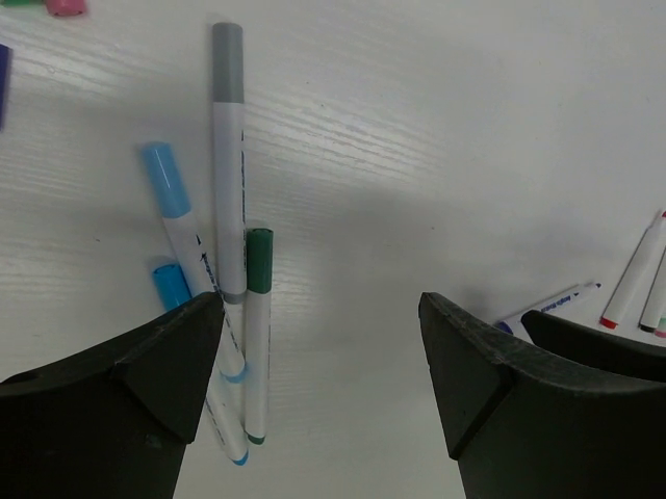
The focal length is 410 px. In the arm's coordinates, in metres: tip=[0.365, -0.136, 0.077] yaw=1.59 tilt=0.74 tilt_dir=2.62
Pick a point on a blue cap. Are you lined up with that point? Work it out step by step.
Blue cap: at (158, 155)
Where the gripper would land if lowered straight down: (274, 261)
Error right in the image ≈ -0.046 m
Error up in the image ≈ 0.052 m
Image right, in the arm's axes = (cos(yaw), sin(yaw)) = (cos(1.59), sin(1.59)) = (-0.019, 1.000)
Image up, in the arm's axes = (-sin(yaw), cos(yaw)) = (-1.000, -0.019)
Move = error right × image right + error up × image up = -0.046 × (-0.019, 1.000) + 0.052 × (-1.000, -0.019) = (-0.051, -0.047) m
Goal = tip + move = (0.365, -0.136) + (-0.051, -0.047) = (0.314, -0.183) m
Length of the move = √((-0.051)² + (-0.047)²) = 0.069 m
Lined up (within 0.02 m)? 0.069 ≥ 0.02, so no
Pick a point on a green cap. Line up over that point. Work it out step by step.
Green cap: at (260, 238)
Where the gripper would land if lowered straight down: (274, 261)
Error right in the image ≈ -0.006 m
Error up in the image ≈ 0.012 m
Image right, in the arm's axes = (cos(yaw), sin(yaw)) = (cos(1.59), sin(1.59)) = (-0.019, 1.000)
Image up, in the arm's axes = (-sin(yaw), cos(yaw)) = (-1.000, -0.019)
Move = error right × image right + error up × image up = -0.006 × (-0.019, 1.000) + 0.012 × (-1.000, -0.019) = (-0.012, -0.006) m
Goal = tip + move = (0.365, -0.136) + (-0.012, -0.006) = (0.353, -0.142) m
Length of the move = √((-0.012)² + (-0.006)²) = 0.013 m
Lined up before the move (within 0.02 m)? 0.013 < 0.02, so yes
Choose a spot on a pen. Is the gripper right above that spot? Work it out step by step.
Pen: at (227, 35)
Where the gripper would land if lowered straight down: (274, 261)
Error right in the image ≈ -0.015 m
Error up in the image ≈ 0.098 m
Image right, in the arm's axes = (cos(yaw), sin(yaw)) = (cos(1.59), sin(1.59)) = (-0.019, 1.000)
Image up, in the arm's axes = (-sin(yaw), cos(yaw)) = (-1.000, -0.019)
Move = error right × image right + error up × image up = -0.015 × (-0.019, 1.000) + 0.098 × (-1.000, -0.019) = (-0.098, -0.017) m
Goal = tip + move = (0.365, -0.136) + (-0.098, -0.017) = (0.267, -0.153) m
Length of the move = √((-0.098)² + (-0.017)²) = 0.099 m
Lined up (within 0.02 m)? 0.099 ≥ 0.02, so no
